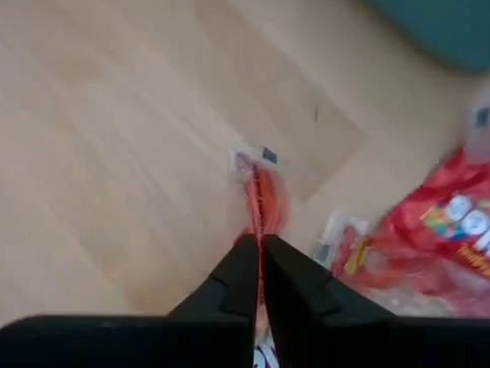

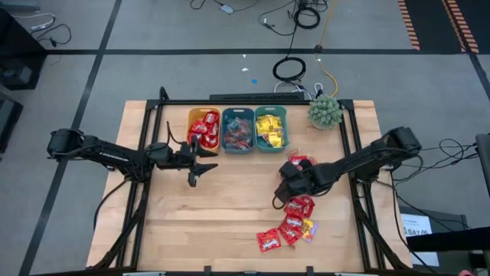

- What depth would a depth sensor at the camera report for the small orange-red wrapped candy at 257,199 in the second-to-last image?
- 16 cm
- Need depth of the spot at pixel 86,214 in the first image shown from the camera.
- 15 cm
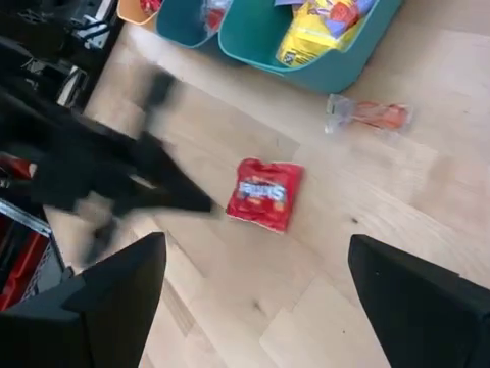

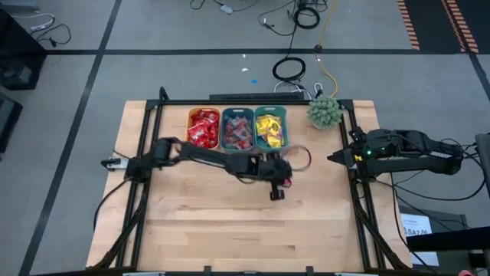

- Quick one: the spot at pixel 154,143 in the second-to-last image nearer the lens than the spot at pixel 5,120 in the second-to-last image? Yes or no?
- No
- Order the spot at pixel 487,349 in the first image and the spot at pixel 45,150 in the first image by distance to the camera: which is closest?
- The spot at pixel 487,349 in the first image
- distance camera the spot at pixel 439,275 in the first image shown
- 15 cm
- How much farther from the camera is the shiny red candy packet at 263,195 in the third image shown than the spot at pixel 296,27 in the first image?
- 17 cm
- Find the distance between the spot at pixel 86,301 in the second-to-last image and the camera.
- 6 cm
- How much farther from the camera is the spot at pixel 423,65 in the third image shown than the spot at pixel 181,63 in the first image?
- 12 cm
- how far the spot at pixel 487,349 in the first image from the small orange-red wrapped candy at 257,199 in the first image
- 13 cm
